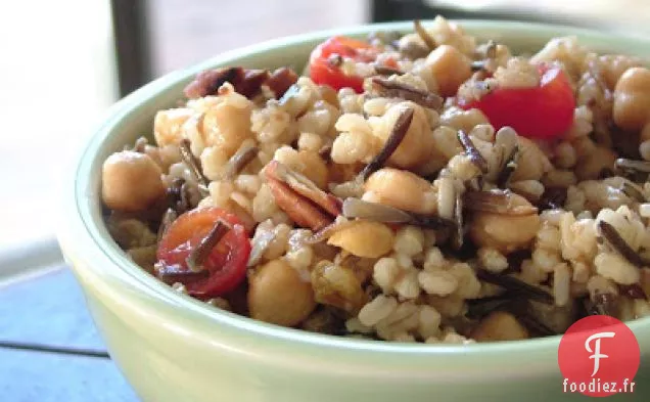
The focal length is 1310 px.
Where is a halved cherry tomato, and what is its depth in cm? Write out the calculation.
Pixel: (531, 106)
Endpoints: (462, 107), (574, 102)
Span in pixels = √((574 - 462)² + (107 - 102)²) = 112 px
True span ≈ 1.9 cm
Distance from the camera = focal length · true span / span in pixels = 1310 · 1.9 / 112 = 22.2 cm
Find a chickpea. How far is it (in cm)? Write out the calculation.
Pixel: (402, 190)
Endpoints: (366, 181), (436, 201)
Span in pixels = √((436 - 366)² + (201 - 181)²) = 73 px
True span ≈ 1.1 cm
Distance from the camera = focal length · true span / span in pixels = 1310 · 1.1 / 73 = 19.7 cm
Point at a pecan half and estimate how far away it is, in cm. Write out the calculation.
Pixel: (241, 81)
Endpoints: (185, 87), (297, 77)
Span in pixels = √((297 - 185)² + (87 - 77)²) = 112 px
True span ≈ 2.0 cm
Distance from the camera = focal length · true span / span in pixels = 1310 · 2.0 / 112 = 23.4 cm
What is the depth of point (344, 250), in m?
0.194
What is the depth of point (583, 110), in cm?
22.9
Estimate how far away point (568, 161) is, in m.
0.223
